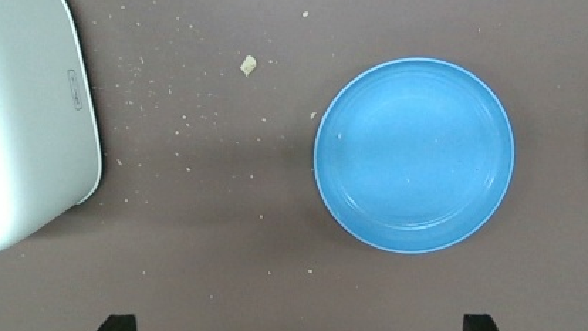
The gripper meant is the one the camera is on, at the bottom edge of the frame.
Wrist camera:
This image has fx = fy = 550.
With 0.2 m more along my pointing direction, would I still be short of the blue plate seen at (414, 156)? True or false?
True.
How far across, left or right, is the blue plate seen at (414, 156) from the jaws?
Right by 8.8 cm.
